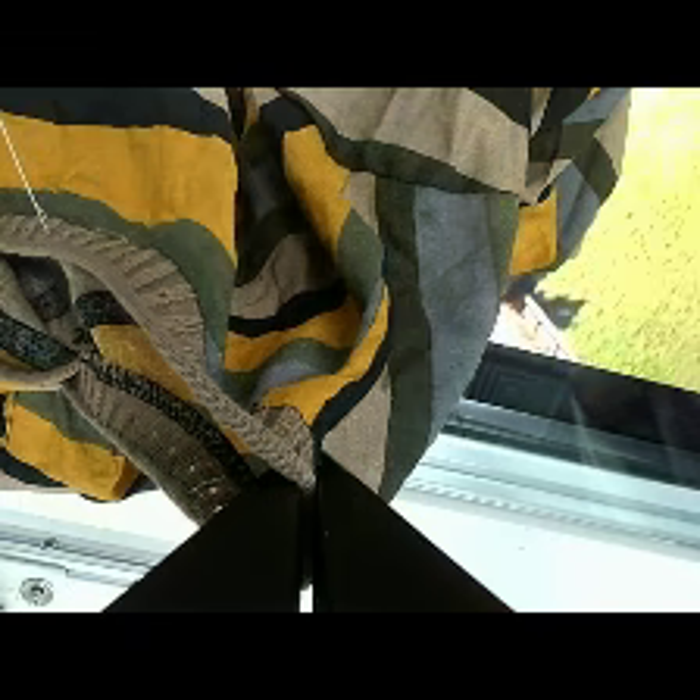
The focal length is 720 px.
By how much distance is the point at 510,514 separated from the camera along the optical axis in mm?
439

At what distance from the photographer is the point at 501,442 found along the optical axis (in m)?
0.421

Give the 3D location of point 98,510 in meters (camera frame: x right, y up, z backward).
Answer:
(-0.125, -0.075, -0.437)

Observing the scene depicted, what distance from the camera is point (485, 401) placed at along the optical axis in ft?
1.343

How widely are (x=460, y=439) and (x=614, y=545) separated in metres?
0.123

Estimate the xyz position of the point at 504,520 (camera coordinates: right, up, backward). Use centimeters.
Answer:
(12.3, -8.2, -43.9)

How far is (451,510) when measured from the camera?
0.435m

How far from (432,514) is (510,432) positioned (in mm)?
68

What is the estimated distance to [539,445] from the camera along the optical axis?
421mm

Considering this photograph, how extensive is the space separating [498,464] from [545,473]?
2.9cm

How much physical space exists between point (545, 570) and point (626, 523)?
57 mm

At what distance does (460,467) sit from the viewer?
42.6 cm

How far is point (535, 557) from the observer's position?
45.0 centimetres

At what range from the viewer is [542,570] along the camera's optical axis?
453 millimetres

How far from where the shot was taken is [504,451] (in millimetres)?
423

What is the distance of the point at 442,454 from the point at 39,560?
26.0 centimetres

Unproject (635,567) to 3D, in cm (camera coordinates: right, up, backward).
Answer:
(20.8, -11.3, -45.0)
